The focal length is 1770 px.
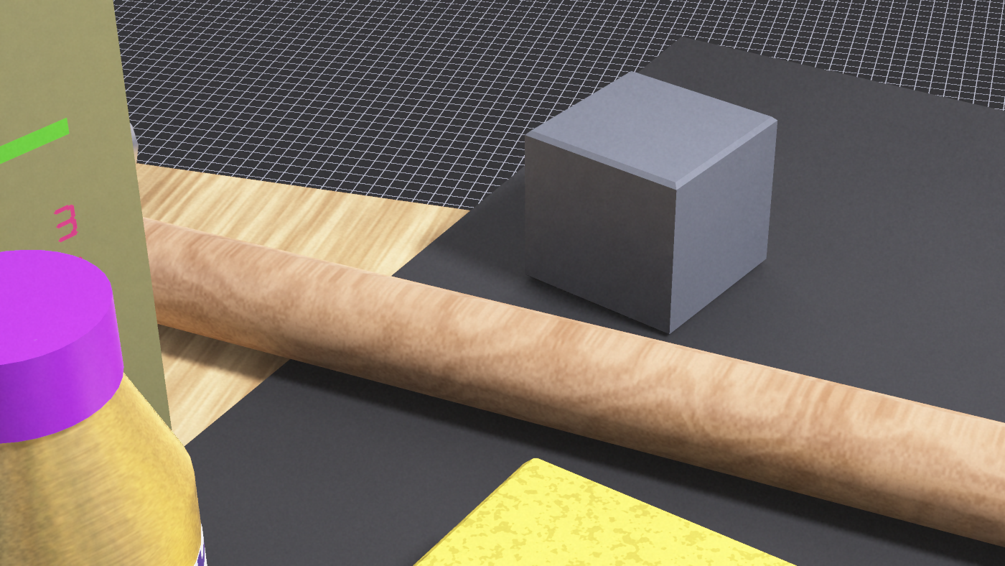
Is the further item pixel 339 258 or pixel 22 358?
pixel 339 258

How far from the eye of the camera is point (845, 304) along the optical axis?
45.1 centimetres

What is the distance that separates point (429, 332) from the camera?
403 mm

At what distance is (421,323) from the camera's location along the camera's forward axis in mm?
404

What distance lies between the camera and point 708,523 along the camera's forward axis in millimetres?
380

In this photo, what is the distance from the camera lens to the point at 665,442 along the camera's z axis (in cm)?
38.5

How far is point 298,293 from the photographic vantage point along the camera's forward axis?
0.415m

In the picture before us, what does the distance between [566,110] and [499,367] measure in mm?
84

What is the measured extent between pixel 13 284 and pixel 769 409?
177mm

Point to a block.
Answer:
(648, 199)

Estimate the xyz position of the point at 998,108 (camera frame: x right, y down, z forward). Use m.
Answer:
(0.693, -0.244, 2.480)

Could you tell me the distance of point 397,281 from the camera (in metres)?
0.415

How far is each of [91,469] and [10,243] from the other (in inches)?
2.71

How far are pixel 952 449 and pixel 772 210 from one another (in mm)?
142

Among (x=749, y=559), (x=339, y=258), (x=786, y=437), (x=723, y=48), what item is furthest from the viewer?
(x=723, y=48)

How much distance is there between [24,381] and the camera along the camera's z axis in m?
0.240

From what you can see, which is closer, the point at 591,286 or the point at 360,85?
the point at 591,286

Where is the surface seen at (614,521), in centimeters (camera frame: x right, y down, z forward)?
(2.1, 4.5, 33.4)
